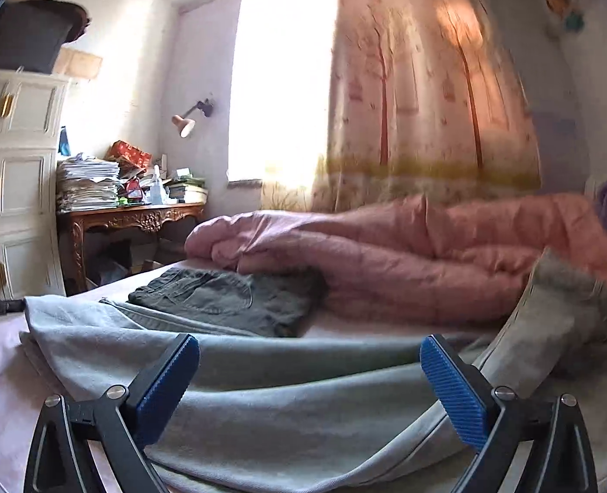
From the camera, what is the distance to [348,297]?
18.48 inches

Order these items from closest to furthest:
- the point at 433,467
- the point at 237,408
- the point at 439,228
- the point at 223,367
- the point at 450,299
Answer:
the point at 433,467
the point at 237,408
the point at 223,367
the point at 450,299
the point at 439,228

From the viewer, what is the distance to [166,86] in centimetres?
160.4

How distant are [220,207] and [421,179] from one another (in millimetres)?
1143

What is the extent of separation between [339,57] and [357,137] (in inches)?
19.03

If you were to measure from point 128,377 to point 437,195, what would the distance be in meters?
1.271

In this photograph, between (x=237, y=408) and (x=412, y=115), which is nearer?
(x=237, y=408)

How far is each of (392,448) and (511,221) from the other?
2.237ft

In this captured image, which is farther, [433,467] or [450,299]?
[450,299]

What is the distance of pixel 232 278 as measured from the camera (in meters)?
0.516

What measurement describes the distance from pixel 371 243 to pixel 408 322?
0.568 feet

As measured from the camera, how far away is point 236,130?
1463 millimetres

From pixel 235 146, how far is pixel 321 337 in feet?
4.562

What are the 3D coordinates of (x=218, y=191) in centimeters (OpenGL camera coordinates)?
(-51.9, 33.8, -155.3)

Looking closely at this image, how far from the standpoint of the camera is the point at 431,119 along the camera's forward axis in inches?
41.33

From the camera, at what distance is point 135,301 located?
0.397 meters

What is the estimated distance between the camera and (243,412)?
184 millimetres

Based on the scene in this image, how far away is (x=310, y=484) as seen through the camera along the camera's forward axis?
0.417 ft

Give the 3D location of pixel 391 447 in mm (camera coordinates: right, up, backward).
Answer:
(63, -143, -143)

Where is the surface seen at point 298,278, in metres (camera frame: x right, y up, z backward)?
(-0.009, -0.061, -0.510)

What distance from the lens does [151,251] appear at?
1.318 metres

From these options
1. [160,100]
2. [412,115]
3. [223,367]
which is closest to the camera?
[223,367]
